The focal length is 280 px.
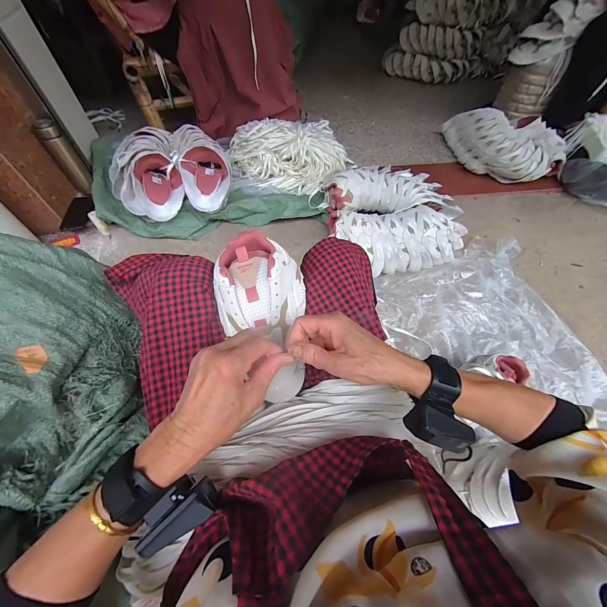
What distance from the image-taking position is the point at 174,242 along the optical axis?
923mm

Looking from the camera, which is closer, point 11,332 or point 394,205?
point 11,332

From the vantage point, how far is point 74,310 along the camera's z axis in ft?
1.440

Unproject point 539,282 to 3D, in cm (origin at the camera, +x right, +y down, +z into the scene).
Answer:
(80.3, -7.2, 93.9)

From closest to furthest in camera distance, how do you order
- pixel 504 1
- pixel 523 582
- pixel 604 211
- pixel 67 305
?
pixel 523 582 → pixel 67 305 → pixel 604 211 → pixel 504 1

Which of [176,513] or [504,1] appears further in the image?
[504,1]

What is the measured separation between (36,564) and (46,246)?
44.2 cm

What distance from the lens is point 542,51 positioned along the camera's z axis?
97.7 centimetres

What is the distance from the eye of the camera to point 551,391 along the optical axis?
779 millimetres

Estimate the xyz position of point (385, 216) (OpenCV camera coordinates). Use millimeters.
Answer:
(255, -272, 862)

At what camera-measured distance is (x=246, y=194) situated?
3.270ft

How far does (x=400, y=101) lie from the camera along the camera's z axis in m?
1.480

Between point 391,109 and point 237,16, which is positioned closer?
point 237,16

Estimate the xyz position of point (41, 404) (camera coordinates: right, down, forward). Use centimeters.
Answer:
(-35.9, 13.8, 37.8)

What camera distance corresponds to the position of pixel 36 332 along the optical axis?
15.67 inches

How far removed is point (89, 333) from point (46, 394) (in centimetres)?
10.2

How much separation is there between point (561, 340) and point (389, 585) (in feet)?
3.140

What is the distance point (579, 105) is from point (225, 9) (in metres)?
1.327

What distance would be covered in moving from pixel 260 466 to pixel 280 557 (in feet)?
0.325

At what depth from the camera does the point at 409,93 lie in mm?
1531

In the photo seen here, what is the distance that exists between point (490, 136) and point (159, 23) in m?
1.192

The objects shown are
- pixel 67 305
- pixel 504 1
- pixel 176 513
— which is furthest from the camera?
pixel 504 1

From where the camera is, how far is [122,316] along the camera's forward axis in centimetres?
50.4
